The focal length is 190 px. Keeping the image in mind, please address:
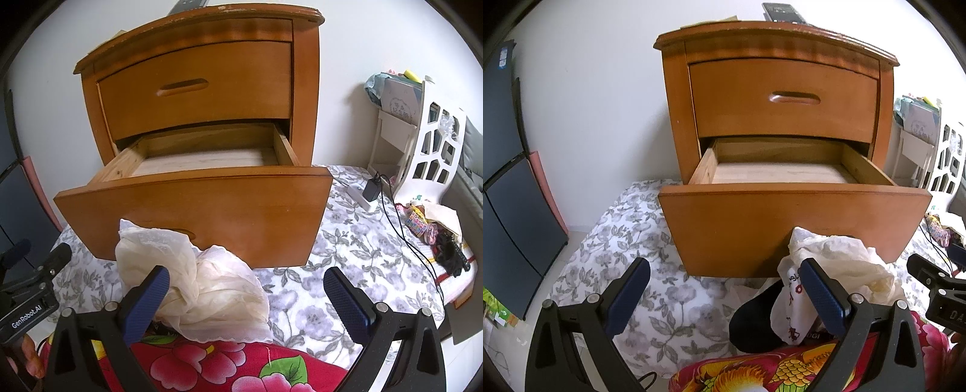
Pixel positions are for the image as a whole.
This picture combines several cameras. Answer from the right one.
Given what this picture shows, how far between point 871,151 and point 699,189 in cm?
39.0

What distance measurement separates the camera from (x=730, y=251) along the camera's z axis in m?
0.225

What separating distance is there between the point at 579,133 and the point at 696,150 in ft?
2.912

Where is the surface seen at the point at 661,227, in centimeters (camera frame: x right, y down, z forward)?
(-19.5, 6.4, 55.0)

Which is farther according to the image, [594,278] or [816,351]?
[594,278]

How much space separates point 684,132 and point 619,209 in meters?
0.499

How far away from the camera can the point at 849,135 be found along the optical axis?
0.296m

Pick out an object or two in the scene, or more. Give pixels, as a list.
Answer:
- remote (781, 12)

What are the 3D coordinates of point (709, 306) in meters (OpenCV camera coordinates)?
(-0.029, 0.203, 0.339)

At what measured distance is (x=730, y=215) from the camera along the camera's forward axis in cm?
19.1

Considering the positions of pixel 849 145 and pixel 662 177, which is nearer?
pixel 849 145

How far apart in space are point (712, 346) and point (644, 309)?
168 millimetres

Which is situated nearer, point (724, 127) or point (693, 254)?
point (693, 254)

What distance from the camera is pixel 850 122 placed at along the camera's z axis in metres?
0.279

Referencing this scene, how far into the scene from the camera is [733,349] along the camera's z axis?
0.853 feet

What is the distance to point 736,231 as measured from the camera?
20.5 cm

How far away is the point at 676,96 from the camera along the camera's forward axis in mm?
289

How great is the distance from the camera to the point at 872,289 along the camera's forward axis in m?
0.143
